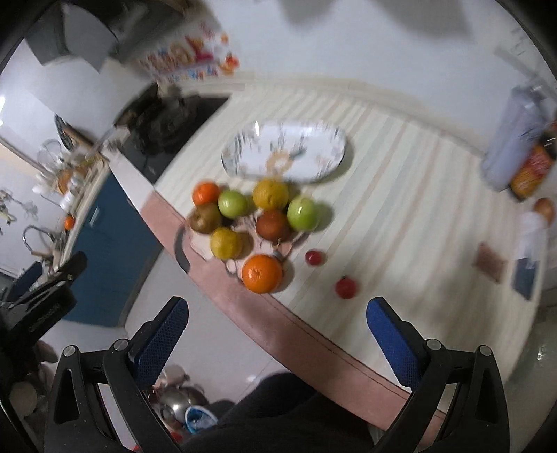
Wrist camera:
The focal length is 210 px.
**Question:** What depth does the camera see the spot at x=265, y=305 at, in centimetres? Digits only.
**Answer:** 34.9

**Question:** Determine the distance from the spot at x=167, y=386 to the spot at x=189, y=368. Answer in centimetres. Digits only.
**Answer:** 23.1

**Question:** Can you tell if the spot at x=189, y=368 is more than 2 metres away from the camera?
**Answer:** no

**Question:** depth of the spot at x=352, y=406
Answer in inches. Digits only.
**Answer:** 9.7

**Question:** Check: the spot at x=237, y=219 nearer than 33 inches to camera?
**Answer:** yes

